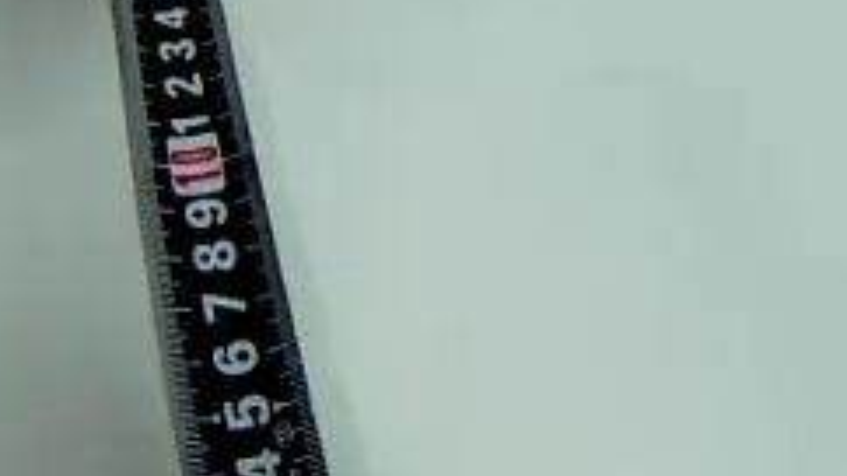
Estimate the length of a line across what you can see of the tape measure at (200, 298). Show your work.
Real size ≈ 2.3 cm
Opposite edges: (155, 309), (281, 279)
Size in pixels = √((281 - 155)² + (309 - 279)²) = 130 px
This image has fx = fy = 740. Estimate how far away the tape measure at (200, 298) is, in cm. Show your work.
Depth = focal length · real size / size in pixels = 740 · 2.3 / 130 = 13.1 cm
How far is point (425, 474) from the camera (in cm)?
13.5
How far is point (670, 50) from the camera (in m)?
0.161
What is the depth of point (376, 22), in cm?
16.6
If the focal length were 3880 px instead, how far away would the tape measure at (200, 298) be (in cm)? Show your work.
Depth = focal length · real size / size in pixels = 3880 · 2.3 / 130 = 68.6 cm
